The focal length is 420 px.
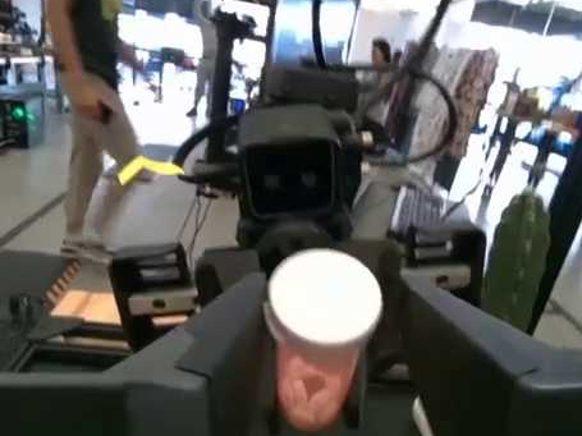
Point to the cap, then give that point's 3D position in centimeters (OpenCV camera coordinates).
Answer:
[321,299], at (0.7, 1.9, 9.8)

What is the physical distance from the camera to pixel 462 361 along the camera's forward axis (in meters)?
0.07

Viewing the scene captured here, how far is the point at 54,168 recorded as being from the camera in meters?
3.71

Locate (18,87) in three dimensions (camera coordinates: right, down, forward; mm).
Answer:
(-2740, -1310, 4143)

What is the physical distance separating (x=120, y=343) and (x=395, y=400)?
16.93 inches

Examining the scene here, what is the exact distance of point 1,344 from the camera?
0.96m

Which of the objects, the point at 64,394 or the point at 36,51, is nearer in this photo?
the point at 64,394

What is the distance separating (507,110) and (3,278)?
4.27 metres

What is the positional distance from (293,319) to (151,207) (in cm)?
342.3

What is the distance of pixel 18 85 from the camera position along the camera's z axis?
13.919 ft

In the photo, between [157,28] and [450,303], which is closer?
[450,303]

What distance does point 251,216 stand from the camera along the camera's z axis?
0.22 metres

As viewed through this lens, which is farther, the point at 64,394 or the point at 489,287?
the point at 489,287

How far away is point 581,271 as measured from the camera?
3366 millimetres

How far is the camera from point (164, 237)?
2.90 m

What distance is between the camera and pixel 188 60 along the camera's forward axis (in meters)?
4.44

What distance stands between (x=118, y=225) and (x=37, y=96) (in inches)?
87.86

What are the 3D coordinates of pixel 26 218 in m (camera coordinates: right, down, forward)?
(-1.792, 0.001, 2.778)
